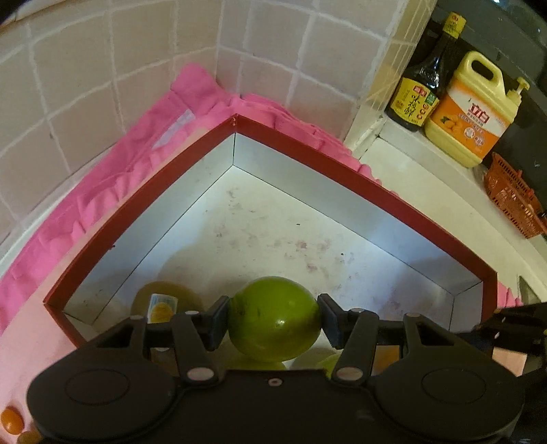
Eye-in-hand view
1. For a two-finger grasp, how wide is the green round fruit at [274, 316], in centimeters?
4.7 cm
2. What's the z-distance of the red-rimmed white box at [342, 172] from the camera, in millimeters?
204 mm
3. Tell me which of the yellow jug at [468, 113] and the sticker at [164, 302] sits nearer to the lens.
the sticker
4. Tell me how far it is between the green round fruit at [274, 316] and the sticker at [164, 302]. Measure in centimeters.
6.7 cm
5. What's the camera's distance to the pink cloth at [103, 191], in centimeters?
20.2 cm
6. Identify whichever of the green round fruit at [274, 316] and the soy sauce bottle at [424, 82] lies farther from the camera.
the soy sauce bottle
